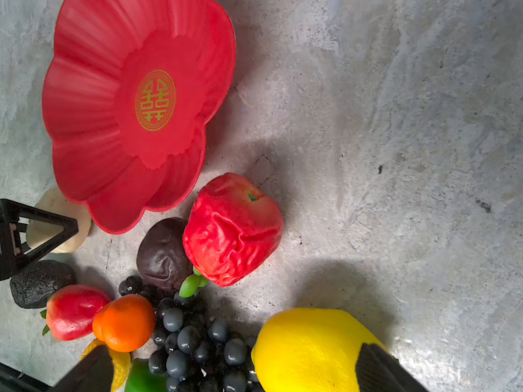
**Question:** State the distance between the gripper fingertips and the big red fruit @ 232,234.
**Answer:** roughly 9.7 centimeters

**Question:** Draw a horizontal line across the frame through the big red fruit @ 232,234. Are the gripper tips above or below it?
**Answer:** below

